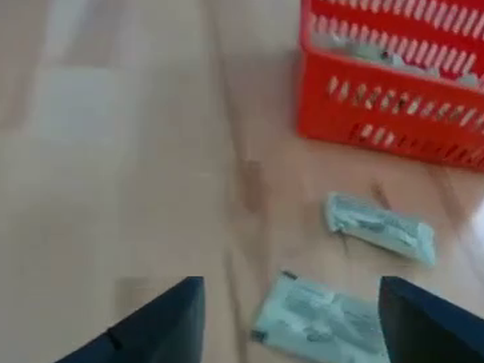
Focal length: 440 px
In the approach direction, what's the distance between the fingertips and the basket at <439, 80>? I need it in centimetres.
The basket at <439, 80>: 10.8 centimetres.

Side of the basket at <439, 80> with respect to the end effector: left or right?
Going by the photo, right.

